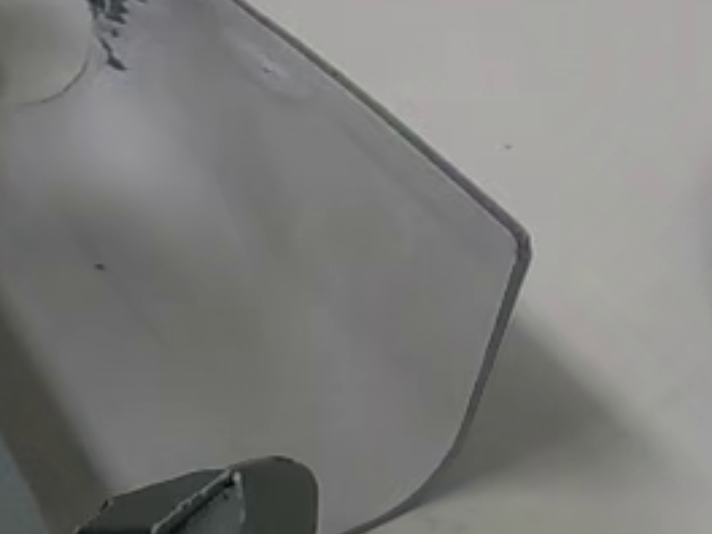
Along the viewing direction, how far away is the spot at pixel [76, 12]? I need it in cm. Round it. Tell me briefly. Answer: 26 centimeters from the camera.
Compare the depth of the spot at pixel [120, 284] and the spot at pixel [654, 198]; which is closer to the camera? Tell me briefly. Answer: The closer one is the spot at pixel [120, 284].
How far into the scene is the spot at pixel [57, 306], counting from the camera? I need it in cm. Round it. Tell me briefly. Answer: Maybe 19 centimeters.
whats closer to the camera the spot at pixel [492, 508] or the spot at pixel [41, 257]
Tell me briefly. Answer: Should be the spot at pixel [492, 508].
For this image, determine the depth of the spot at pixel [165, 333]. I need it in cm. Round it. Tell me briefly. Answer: The spot at pixel [165, 333] sits about 18 centimeters away.
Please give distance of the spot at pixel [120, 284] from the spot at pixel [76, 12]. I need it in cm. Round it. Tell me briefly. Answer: 10 centimeters
